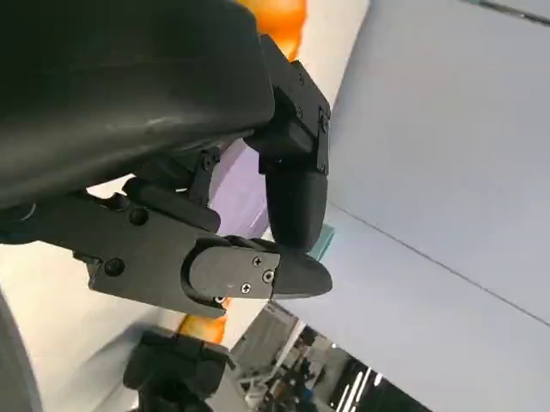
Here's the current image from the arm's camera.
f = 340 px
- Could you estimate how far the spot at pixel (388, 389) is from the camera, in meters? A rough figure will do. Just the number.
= 2.87
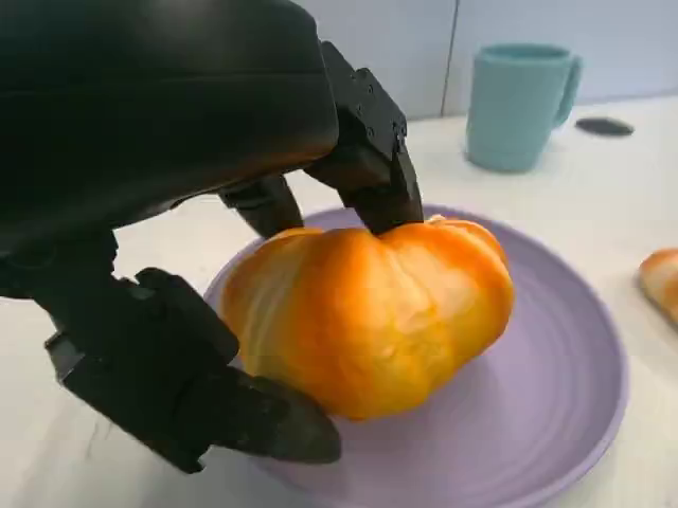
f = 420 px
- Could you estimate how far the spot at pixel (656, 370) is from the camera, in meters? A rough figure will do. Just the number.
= 0.20
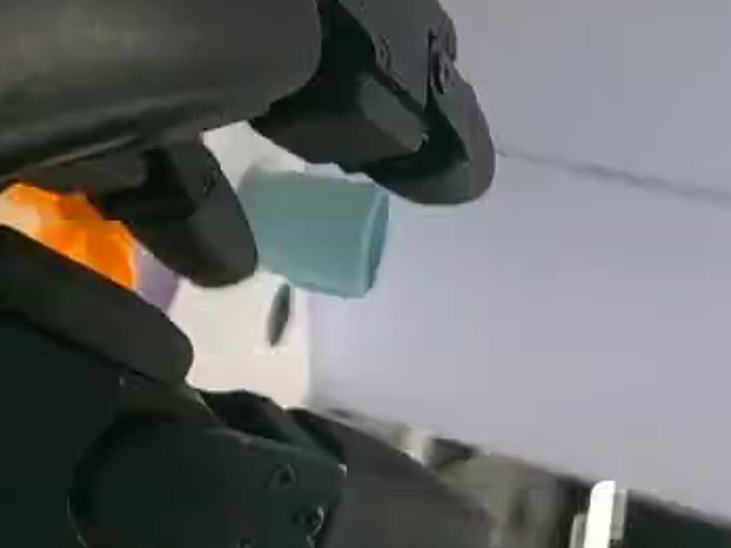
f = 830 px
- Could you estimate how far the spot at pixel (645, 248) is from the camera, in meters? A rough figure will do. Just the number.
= 0.59
